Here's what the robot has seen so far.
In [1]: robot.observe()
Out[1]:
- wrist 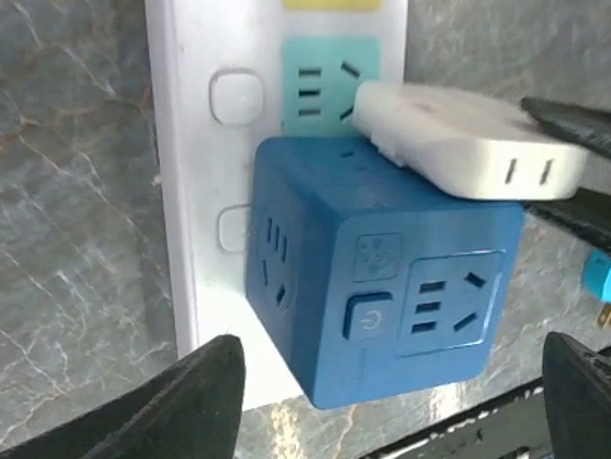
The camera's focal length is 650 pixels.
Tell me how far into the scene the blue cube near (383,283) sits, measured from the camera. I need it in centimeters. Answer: 16.2
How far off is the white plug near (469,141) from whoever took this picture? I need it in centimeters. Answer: 16.2
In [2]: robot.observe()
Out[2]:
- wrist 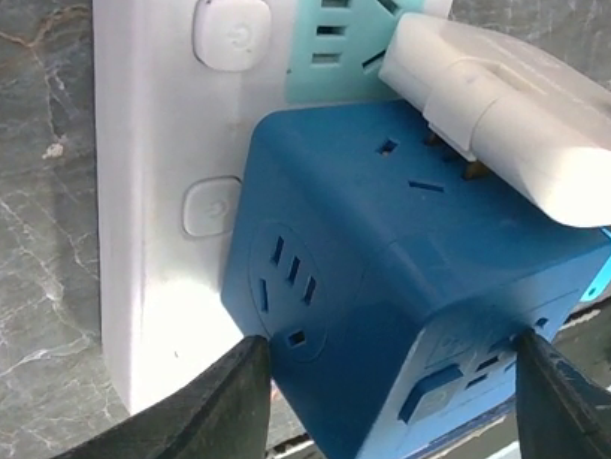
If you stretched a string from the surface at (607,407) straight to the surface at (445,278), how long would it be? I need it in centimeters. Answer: 3.4
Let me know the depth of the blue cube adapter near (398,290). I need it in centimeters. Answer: 10.9
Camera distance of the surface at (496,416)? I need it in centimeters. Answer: 40.6
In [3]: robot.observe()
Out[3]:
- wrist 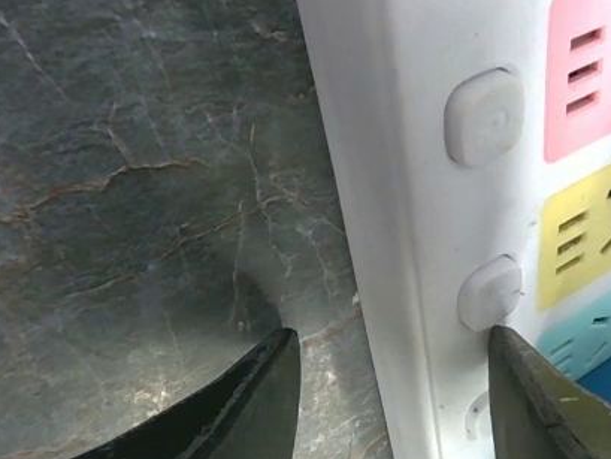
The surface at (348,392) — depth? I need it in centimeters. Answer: 17.6
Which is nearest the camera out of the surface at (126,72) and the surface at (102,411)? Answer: surface at (126,72)
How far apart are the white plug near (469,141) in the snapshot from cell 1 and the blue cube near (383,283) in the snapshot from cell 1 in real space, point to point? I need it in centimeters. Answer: 4.2
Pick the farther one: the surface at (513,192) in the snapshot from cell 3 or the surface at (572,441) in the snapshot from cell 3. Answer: surface at (513,192) in the snapshot from cell 3
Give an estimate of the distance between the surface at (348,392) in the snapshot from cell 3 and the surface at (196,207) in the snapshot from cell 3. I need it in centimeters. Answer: 7.6
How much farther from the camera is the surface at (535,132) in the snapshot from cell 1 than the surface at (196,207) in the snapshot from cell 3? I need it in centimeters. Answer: 4.9
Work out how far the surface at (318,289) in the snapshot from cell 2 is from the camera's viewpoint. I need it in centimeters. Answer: 12.8
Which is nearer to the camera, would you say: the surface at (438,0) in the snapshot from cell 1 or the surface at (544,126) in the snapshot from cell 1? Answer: surface at (544,126) in the snapshot from cell 1
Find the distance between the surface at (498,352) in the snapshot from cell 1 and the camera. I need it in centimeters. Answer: 33.2
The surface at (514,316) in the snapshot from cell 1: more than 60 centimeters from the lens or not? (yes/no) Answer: no
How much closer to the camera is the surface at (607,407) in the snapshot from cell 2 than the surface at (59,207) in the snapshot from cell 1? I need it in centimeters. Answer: 12.9
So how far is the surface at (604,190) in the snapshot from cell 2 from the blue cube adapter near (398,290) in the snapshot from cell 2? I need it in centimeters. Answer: 4.5
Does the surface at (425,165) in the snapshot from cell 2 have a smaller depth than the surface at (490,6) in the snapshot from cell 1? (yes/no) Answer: yes
